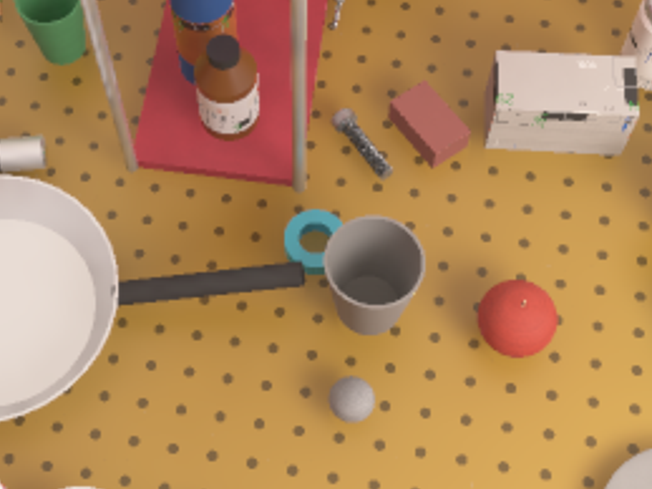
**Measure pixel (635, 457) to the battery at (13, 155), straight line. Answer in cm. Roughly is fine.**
I get 62 cm.

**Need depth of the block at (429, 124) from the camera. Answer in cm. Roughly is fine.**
I'd say 118 cm.

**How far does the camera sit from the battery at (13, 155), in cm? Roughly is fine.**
The battery at (13, 155) sits about 116 cm away.

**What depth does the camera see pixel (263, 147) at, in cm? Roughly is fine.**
About 118 cm from the camera.

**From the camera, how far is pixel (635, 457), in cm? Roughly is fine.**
About 106 cm.

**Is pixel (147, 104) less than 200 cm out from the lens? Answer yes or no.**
yes

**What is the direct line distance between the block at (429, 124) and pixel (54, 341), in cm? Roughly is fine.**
Estimated: 41 cm.

